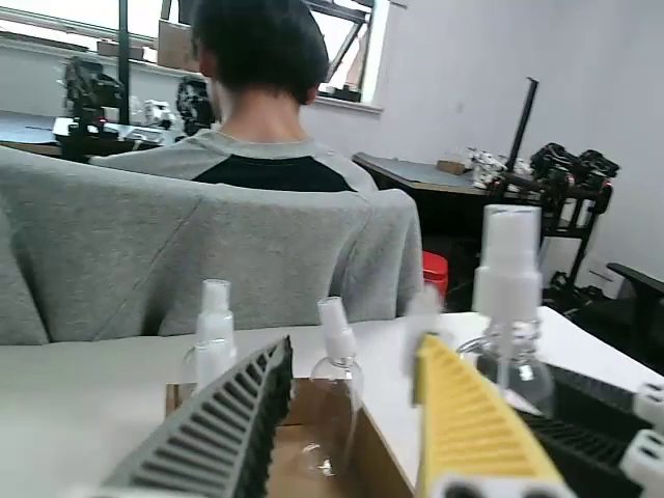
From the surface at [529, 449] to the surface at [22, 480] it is 415 mm.
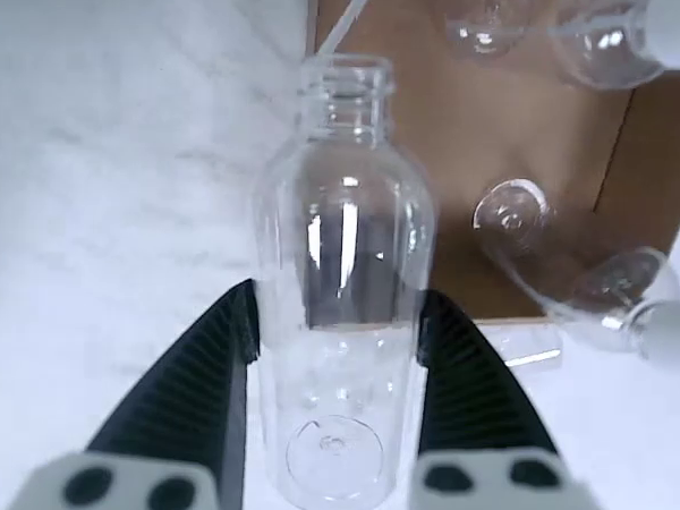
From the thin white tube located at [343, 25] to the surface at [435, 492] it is 180 mm.
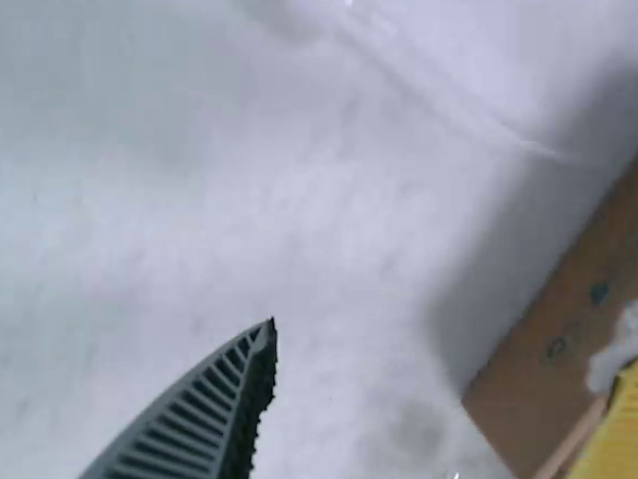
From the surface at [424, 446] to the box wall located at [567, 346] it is 70 mm.
